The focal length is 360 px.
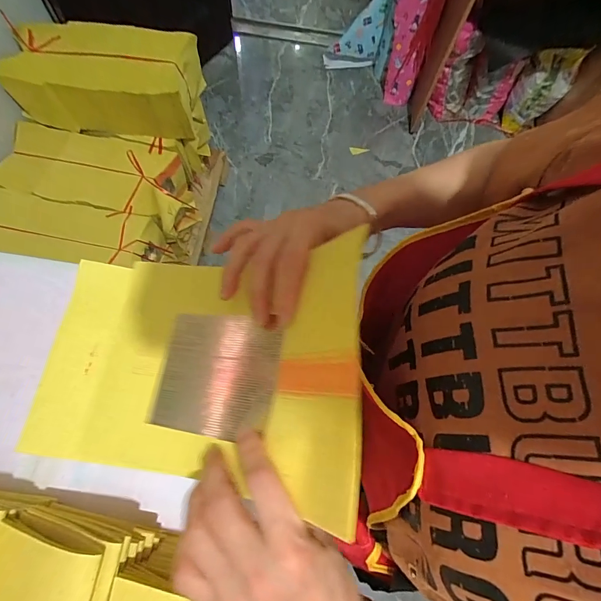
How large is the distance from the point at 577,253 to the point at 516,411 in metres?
0.07

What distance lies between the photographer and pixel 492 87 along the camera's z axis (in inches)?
67.49

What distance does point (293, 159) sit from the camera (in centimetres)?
165.5

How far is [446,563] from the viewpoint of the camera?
159 mm

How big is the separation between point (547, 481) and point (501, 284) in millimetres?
83

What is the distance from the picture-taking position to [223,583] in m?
0.18

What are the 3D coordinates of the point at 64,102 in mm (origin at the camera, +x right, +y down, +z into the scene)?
(-658, -549, 991)

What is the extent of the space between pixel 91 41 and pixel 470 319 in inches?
49.07

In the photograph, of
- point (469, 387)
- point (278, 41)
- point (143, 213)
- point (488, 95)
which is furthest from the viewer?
point (278, 41)

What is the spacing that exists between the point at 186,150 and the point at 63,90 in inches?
13.78

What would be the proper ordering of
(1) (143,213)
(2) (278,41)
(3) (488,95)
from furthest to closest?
(2) (278,41) > (3) (488,95) > (1) (143,213)

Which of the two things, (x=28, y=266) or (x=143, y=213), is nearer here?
(x=28, y=266)

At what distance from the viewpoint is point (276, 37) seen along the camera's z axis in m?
1.95

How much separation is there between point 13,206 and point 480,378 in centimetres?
124.6

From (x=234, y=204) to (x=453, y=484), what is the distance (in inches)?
59.13

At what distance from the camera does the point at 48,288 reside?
0.46 m

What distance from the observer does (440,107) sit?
178.4cm

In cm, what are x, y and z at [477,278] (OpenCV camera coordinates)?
(8.7, -1.1, 18.1)

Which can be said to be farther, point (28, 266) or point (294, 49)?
point (294, 49)

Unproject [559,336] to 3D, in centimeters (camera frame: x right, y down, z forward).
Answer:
(11.0, 1.5, 15.6)

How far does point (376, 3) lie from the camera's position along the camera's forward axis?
1.62 metres

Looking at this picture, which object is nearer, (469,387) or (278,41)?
(469,387)

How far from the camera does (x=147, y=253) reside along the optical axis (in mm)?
1017
